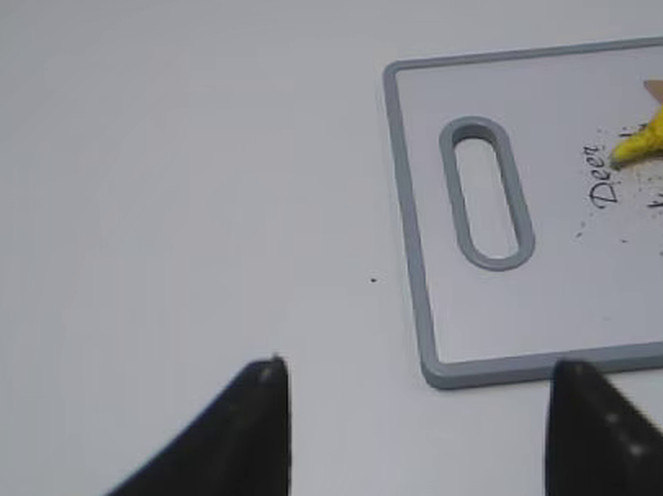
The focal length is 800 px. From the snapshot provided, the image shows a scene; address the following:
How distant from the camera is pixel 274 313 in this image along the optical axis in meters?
0.41

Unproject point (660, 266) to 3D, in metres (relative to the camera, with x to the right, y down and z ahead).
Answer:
(0.165, 0.009, 0.393)

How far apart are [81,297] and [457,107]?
0.24m

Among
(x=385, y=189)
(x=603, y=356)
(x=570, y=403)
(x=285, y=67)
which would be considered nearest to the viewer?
(x=570, y=403)

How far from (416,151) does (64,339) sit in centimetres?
21.0

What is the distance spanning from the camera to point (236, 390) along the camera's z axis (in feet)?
0.36

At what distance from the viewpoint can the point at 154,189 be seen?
46.9 centimetres

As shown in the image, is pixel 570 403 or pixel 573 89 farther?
pixel 573 89

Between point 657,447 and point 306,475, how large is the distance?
10.94 inches

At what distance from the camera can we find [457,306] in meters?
0.39

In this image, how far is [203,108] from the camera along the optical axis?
507 mm

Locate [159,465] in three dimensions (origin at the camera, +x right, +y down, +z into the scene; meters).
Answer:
(-0.018, 0.024, 0.091)

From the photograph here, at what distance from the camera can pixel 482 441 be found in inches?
14.01

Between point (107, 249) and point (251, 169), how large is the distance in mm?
90

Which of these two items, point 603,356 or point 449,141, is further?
point 449,141

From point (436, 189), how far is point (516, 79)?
10.5cm

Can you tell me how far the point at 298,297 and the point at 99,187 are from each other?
0.14m

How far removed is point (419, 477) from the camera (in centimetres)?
34.9

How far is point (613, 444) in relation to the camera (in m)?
0.10

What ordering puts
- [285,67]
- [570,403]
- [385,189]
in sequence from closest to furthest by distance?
[570,403] < [385,189] < [285,67]

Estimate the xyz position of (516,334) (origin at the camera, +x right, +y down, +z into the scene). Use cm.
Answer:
(8.8, 4.2, 38.0)

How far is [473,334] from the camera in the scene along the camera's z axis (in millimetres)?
383

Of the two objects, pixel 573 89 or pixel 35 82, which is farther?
pixel 35 82
